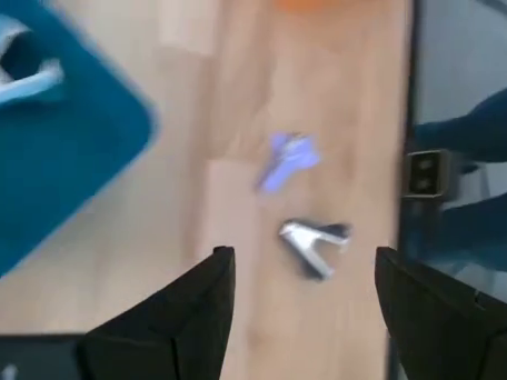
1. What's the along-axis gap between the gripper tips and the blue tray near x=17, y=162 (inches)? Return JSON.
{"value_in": 4.8}
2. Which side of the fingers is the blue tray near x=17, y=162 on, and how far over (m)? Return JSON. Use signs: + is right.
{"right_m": -0.172}
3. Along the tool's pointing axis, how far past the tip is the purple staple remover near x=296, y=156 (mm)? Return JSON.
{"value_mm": 172}
